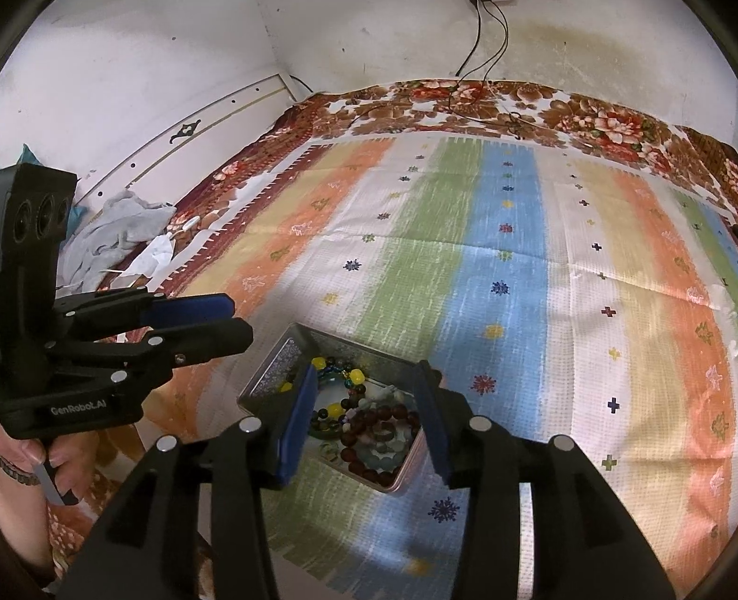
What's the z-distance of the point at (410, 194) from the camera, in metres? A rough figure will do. Roughly 0.47 metres.
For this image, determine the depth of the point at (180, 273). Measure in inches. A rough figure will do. Estimated at 18 inches.
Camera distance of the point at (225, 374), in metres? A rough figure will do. It's 0.30 metres away.
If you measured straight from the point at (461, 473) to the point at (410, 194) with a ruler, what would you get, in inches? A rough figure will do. Looks like 18 inches.
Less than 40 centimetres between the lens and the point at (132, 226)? No.
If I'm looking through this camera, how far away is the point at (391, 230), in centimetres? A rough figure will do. Approximately 41 centimetres.
